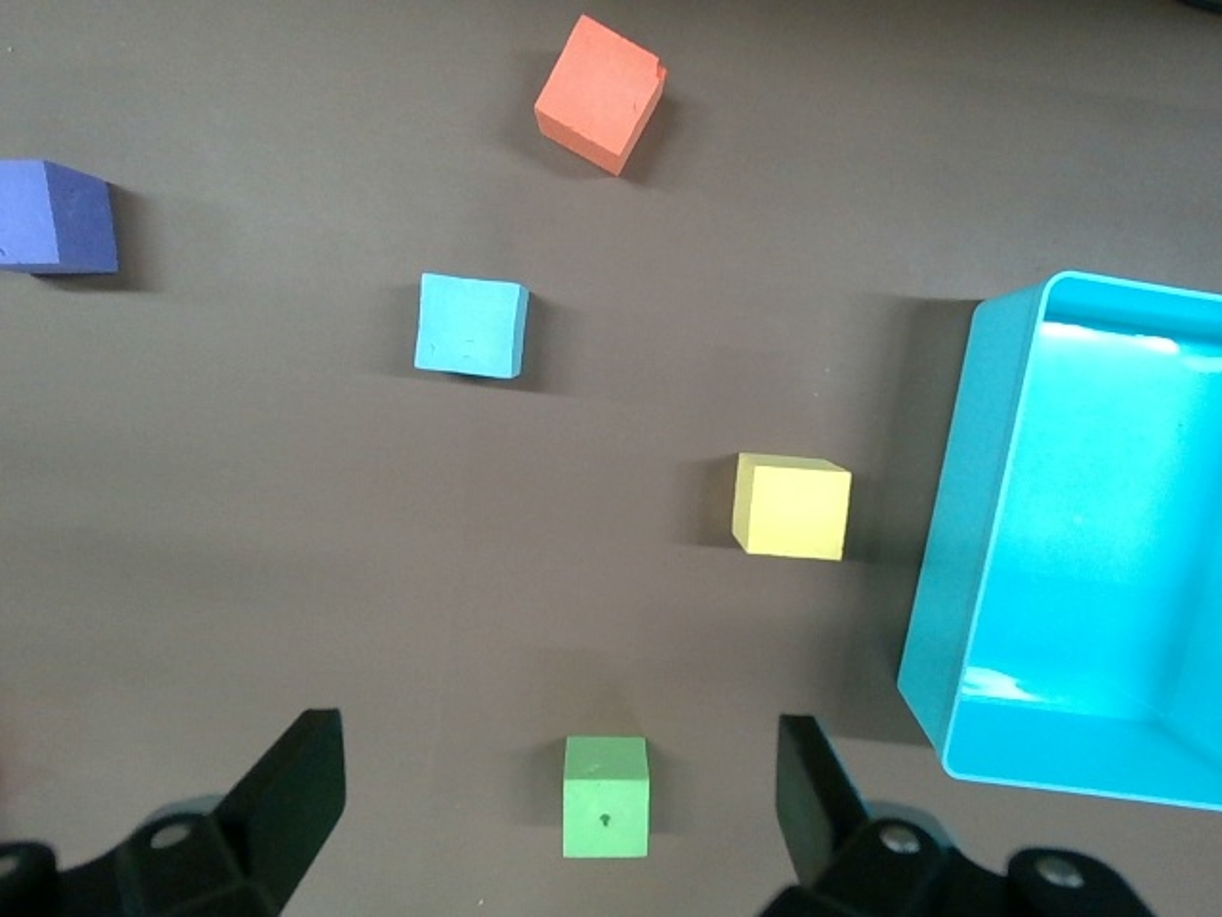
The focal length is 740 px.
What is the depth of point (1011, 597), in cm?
56.0
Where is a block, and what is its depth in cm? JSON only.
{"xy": [600, 96], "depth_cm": 45.3}
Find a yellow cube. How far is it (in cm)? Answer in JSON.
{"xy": [791, 501], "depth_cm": 47.9}
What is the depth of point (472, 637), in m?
0.559
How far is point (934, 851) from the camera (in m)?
0.102
